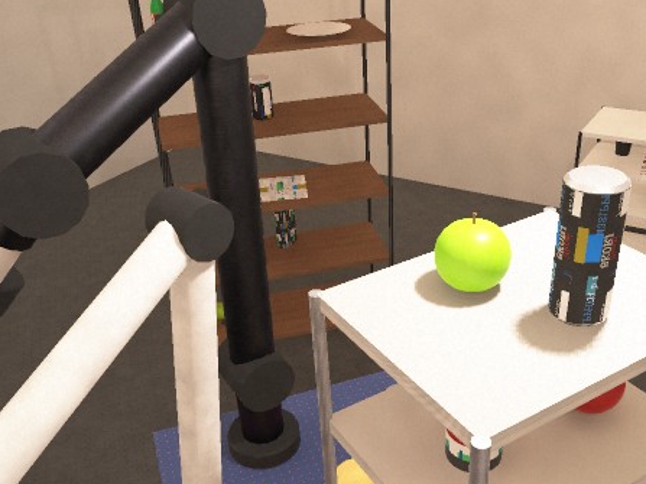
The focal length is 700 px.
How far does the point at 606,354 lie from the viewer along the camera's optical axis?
22.74 inches

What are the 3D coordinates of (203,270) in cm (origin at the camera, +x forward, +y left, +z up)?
(71.2, 12.0, -3.0)

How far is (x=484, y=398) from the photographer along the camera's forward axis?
0.541 metres

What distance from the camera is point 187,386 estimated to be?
759 millimetres

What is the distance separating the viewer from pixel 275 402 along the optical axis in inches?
43.85

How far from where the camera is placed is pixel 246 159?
3.093ft

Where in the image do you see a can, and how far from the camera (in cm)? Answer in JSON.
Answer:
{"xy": [588, 244], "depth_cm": 57.3}

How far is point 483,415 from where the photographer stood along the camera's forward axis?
0.524m

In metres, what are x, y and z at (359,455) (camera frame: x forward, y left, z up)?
(0.715, -0.038, -0.221)

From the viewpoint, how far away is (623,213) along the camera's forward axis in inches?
22.26

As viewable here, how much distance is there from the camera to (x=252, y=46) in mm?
870
